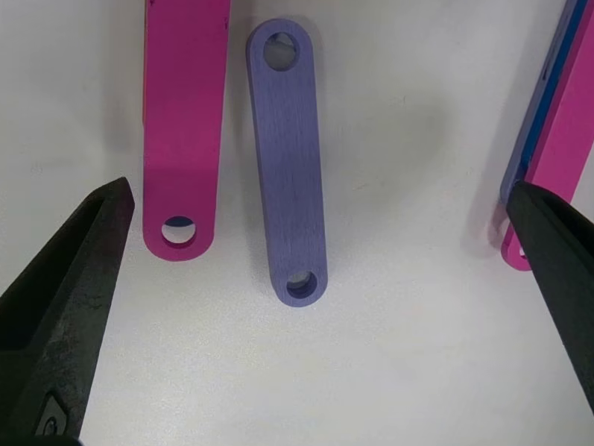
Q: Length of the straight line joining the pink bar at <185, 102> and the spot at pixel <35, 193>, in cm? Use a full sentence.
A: Going straight from the pink bar at <185, 102> to the spot at pixel <35, 193> covers 4.9 centimeters.
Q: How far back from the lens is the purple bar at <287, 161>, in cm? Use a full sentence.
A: Looking through the camera, the purple bar at <287, 161> is about 14.0 centimeters away.
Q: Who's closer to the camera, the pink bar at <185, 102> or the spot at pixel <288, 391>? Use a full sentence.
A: Between the pink bar at <185, 102> and the spot at pixel <288, 391>, the one closer to the camera is the pink bar at <185, 102>.
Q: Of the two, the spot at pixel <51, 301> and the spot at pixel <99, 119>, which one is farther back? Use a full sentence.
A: Comparing the spot at pixel <51, 301> with the spot at pixel <99, 119>, the object at greater depth is the spot at pixel <99, 119>.
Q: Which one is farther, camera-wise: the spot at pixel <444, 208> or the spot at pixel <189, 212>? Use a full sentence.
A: When the spot at pixel <444, 208> and the spot at pixel <189, 212> are compared by camera distance, the farther is the spot at pixel <444, 208>.
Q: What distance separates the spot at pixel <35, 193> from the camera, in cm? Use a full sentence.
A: The depth of the spot at pixel <35, 193> is 12.9 centimeters.
